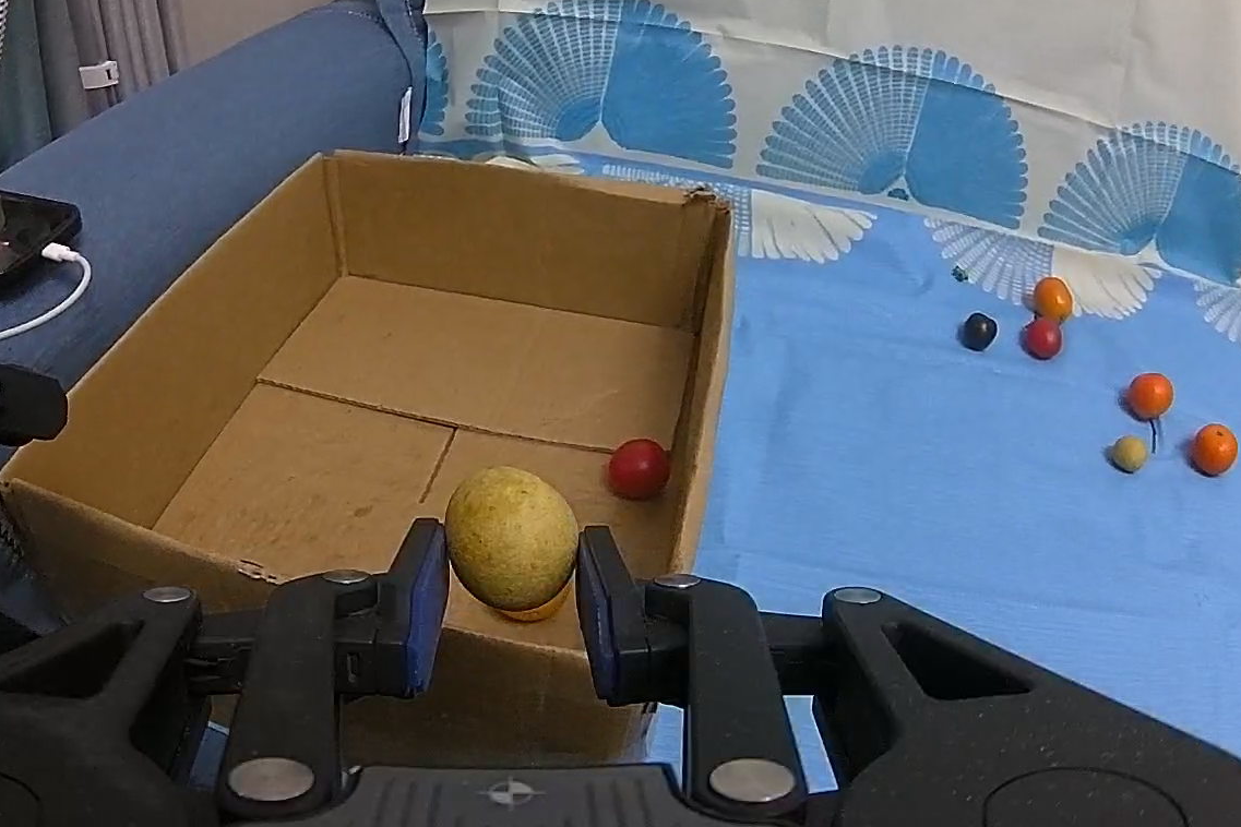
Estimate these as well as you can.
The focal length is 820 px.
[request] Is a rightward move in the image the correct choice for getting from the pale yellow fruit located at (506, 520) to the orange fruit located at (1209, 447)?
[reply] yes
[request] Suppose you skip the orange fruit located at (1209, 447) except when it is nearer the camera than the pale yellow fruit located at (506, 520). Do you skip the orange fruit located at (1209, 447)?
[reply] yes
